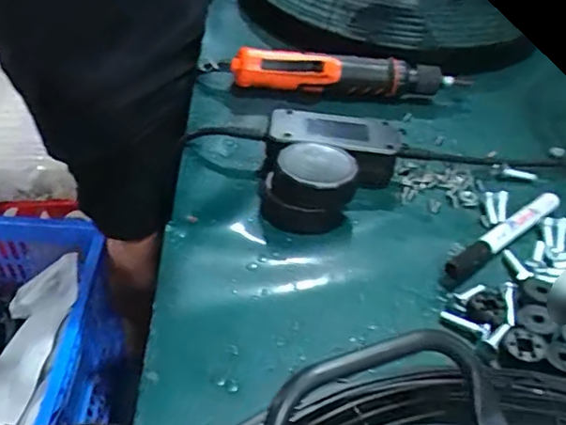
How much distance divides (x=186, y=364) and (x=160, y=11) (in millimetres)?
412

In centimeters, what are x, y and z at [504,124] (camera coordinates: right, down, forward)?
(25.3, -10.0, 62.2)

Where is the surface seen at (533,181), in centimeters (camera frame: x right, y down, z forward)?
(24.0, -2.9, 52.0)

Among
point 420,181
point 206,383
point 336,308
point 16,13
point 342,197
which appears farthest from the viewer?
point 16,13

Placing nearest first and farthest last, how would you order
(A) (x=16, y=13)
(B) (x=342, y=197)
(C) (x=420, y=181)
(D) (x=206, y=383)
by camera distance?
(D) (x=206, y=383) < (B) (x=342, y=197) < (C) (x=420, y=181) < (A) (x=16, y=13)

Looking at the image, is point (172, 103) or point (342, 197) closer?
point (342, 197)

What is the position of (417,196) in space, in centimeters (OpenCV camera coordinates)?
(12.1, -1.4, 49.0)

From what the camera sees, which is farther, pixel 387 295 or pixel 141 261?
pixel 141 261

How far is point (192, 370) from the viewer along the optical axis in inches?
13.58

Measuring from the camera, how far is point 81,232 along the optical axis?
0.901 meters

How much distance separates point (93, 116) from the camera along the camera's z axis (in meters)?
0.605

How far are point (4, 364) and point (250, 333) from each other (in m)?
0.589

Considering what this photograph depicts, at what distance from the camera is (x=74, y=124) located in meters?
0.597

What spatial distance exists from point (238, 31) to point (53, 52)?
0.806 ft

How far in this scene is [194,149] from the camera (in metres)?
0.508

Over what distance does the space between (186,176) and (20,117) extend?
575mm

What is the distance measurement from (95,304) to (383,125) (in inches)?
23.82

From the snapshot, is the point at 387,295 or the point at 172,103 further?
the point at 172,103

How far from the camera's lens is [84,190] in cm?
64.8

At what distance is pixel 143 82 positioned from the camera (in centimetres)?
62.1

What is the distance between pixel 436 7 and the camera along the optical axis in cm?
76.1

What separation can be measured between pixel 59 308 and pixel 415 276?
585mm

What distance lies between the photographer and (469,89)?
663 millimetres
